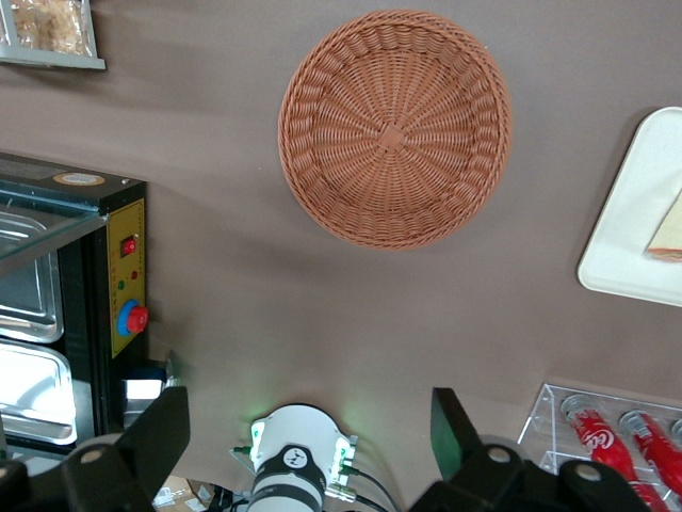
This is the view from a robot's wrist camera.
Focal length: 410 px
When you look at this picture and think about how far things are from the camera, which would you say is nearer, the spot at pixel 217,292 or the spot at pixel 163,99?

spot at pixel 163,99

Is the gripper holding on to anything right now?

No, its black jaws are open and not holding anything.

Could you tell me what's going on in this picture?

A robot's open black gripper is over a grey-brown surface with a round wicker basket, a black machine with a yellow control panel, a white tray with food on it, a clear bin of red bottles, and a white robot arm at the bottom.

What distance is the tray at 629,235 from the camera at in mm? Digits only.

598

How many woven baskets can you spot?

Just one.

